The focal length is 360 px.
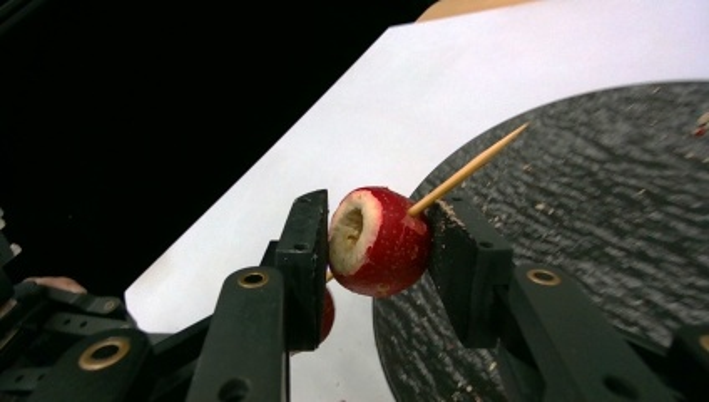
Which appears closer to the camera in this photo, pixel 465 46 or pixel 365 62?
pixel 465 46

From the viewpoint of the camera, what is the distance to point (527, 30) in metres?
0.328

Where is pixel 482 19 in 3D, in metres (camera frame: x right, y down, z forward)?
(0.140, -0.197, 0.392)

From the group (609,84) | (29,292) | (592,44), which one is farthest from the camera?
(592,44)

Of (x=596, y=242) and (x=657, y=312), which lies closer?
(x=657, y=312)

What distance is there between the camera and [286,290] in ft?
0.237

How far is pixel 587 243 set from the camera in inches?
6.55

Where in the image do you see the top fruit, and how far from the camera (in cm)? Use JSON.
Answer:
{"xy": [377, 247], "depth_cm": 8.9}

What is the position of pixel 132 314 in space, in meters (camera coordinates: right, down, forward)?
(-0.254, 0.130, 0.416)

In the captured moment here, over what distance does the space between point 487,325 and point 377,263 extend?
2.8 cm

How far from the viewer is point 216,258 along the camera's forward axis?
387mm

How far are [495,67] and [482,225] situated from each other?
0.285 metres

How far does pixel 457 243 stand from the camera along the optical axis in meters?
0.081

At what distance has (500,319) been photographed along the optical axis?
6.9cm

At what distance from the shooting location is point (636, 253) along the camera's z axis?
0.152 meters

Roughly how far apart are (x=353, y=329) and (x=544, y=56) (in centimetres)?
25.7

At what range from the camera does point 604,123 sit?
19.3 cm

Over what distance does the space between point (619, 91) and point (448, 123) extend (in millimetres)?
128
